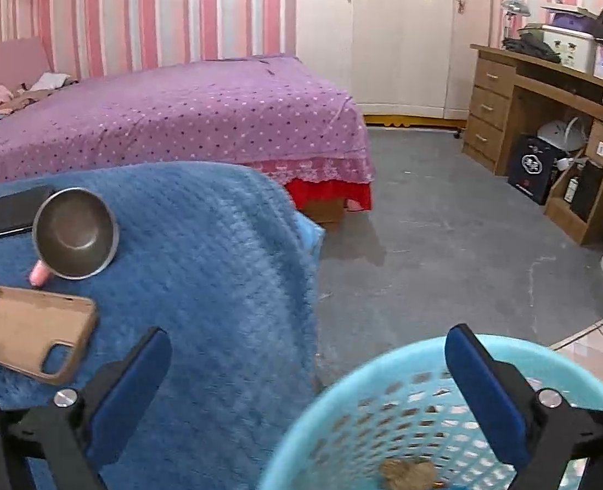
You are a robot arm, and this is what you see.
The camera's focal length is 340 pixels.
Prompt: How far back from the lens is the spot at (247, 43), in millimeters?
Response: 2416 mm.

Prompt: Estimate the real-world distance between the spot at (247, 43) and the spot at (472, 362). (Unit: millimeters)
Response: 2926 mm.

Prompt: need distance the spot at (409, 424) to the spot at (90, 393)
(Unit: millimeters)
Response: 258 mm.

